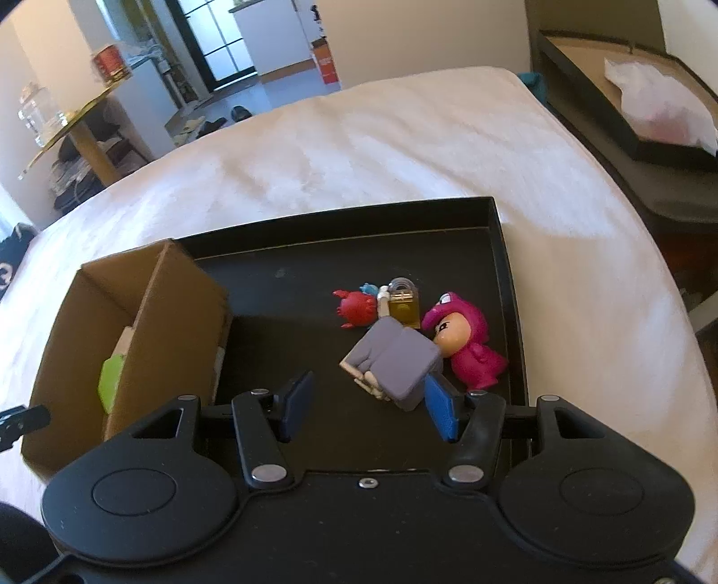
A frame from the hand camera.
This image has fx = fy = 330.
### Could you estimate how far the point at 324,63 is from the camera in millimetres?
That's 1790 millimetres.

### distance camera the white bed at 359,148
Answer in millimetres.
Around 417 millimetres.

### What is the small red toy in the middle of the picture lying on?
The small red toy is lying on a black tray.

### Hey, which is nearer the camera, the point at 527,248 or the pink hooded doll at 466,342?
The pink hooded doll at 466,342 is closer.

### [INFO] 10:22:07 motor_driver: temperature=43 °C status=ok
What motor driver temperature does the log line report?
43 °C

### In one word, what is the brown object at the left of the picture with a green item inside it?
Box

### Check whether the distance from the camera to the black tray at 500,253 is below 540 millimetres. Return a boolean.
True

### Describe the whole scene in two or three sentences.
A black gripper with blue-tipped fingers is over a dark tray resting on a pale, cloth-covered surface. The tray holds a few small toys and a padlock, with an open brown box at its left side. Behind it is a room with a small table, a tiled floor and a door with glass panes.

